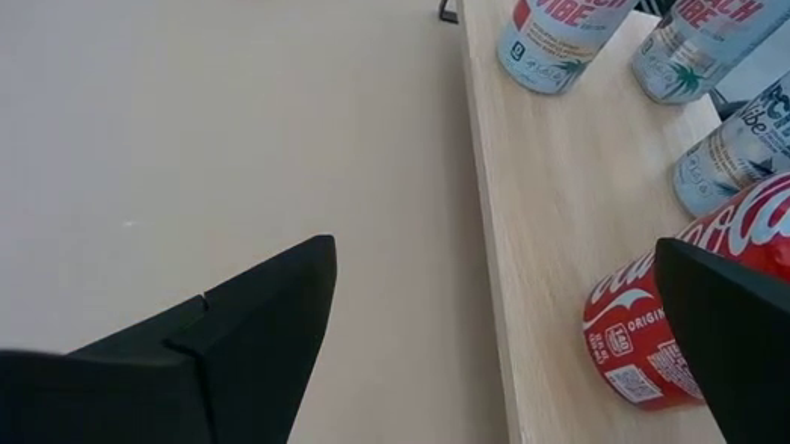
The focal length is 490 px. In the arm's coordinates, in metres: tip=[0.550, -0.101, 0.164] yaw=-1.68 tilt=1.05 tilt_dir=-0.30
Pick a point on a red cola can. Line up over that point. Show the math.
Red cola can: at (786, 251)
Spot straight below the gripper: (370, 408)
Error right in the image ≈ 0.088 m
Error up in the image ≈ 0.017 m
Image right, in the arm's axes = (cos(yaw), sin(yaw)) = (cos(-1.68), sin(-1.68)) = (-0.109, -0.994)
Image up, in the arm's axes = (-sin(yaw), cos(yaw)) = (0.994, -0.109)
Move = error right * image right + error up * image up = 0.088 * (-0.109, -0.994) + 0.017 * (0.994, -0.109) = (0.007, -0.089) m
Target = tip + move = (0.550, -0.101) + (0.007, -0.089) = (0.557, -0.190) m
Length of the move = sqrt(0.007^2 + (-0.089)^2) = 0.089 m
Lined up before moving (within 0.02 m)? 0.089 >= 0.02, so no
